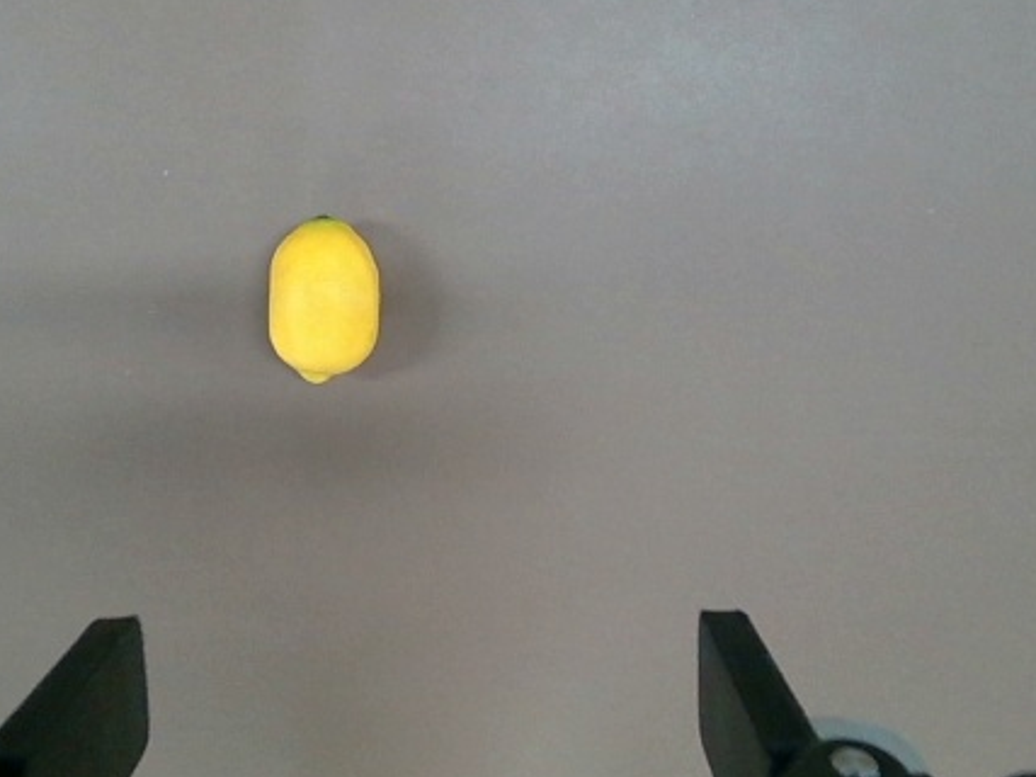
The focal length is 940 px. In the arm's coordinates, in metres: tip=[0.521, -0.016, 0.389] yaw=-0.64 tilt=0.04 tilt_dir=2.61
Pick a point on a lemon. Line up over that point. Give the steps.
Lemon: pixel (323, 282)
Going straight down, the gripper lands at: (485, 308)
Error right in the picture ≈ -0.083 m
Error up in the picture ≈ 0.023 m
Picture right, in the arm's axes = (cos(yaw), sin(yaw)) = (cos(-0.64), sin(-0.64)) = (0.802, -0.597)
Picture up, in the arm's axes = (-sin(yaw), cos(yaw)) = (0.597, 0.802)
Move = error right × picture right + error up × picture up = -0.083 × (0.802, -0.597) + 0.023 × (0.597, 0.802) = (-0.053, 0.068) m
Target = tip + move = (0.521, -0.016) + (-0.053, 0.068) = (0.468, 0.052) m
Distance to move = √((-0.053)² + 0.068²) = 0.086 m
Lined up before the move (within 0.02 m)? 0.086 ≥ 0.02, so no
